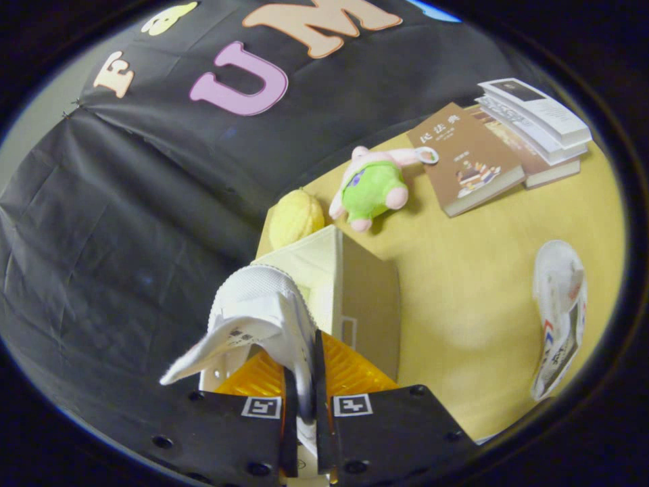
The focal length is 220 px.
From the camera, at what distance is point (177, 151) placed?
70.2 centimetres

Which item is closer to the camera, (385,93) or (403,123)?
(385,93)

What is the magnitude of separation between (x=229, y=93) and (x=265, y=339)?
2.687 ft

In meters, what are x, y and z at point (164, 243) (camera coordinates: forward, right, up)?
(0.651, -0.573, 0.005)

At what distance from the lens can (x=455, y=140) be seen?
32.6 cm

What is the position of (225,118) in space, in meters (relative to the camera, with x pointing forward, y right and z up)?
(0.616, -0.340, 0.524)

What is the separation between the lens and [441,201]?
1.073 feet

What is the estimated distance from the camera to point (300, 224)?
493 millimetres

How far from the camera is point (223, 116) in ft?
2.002

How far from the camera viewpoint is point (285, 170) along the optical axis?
0.833 m

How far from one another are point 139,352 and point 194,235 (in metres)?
0.550

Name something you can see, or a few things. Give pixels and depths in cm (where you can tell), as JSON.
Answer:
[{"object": "plush toy", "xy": [374, 189], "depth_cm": 36.9}, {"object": "round fruit", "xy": [296, 218], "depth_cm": 49.9}, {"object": "storage box", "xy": [342, 283], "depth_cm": 21.8}, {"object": "shoe", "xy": [264, 318]}]

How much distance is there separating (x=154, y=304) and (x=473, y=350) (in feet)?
2.778

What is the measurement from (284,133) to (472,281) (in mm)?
748

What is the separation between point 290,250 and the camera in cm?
31.8

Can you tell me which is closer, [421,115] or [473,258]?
[473,258]

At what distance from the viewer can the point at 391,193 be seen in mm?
352

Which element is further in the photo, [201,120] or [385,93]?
[201,120]
